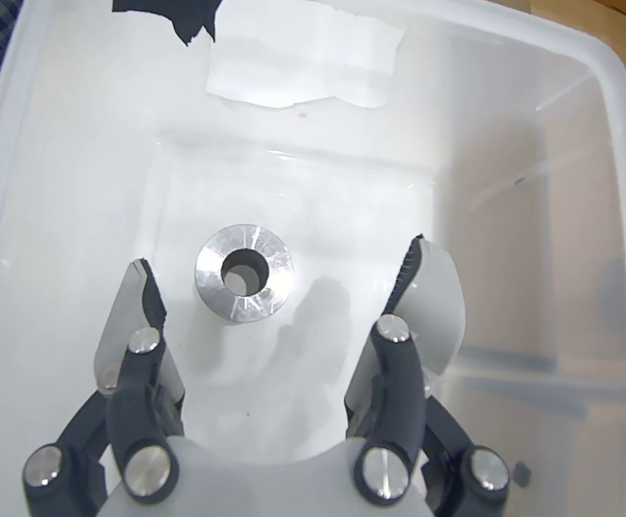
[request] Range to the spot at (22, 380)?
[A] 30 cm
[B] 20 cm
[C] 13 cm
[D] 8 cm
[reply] D
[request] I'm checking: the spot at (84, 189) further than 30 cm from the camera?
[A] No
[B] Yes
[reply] A
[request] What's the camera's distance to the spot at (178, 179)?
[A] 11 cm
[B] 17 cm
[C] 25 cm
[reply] B
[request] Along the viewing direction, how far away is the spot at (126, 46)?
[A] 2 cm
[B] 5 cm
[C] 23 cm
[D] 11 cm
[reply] D
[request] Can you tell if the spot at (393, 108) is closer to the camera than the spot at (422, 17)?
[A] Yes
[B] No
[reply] B
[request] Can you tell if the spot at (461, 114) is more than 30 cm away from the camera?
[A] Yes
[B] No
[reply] B
